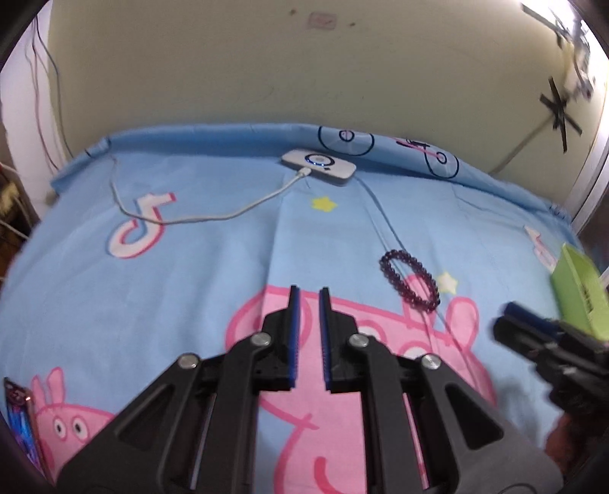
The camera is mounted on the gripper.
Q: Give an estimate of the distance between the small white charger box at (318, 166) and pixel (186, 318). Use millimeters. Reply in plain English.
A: Between the small white charger box at (318, 166) and pixel (186, 318), the distance is 237 millimeters.
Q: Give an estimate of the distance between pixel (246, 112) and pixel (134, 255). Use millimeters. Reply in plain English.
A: Between pixel (246, 112) and pixel (134, 255), the distance is 245 millimeters.
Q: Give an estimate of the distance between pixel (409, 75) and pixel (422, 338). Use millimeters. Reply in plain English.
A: Between pixel (409, 75) and pixel (422, 338), the distance is 328 millimeters.
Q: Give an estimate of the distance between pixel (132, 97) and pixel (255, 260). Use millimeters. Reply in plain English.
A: Between pixel (132, 97) and pixel (255, 260), the distance is 353 millimeters.
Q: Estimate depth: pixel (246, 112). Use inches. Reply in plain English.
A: Pixel (246, 112) appears at a camera distance of 11.7 inches.
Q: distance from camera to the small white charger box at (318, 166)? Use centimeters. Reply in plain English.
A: The camera sees the small white charger box at (318, 166) at a depth of 29.6 centimeters.
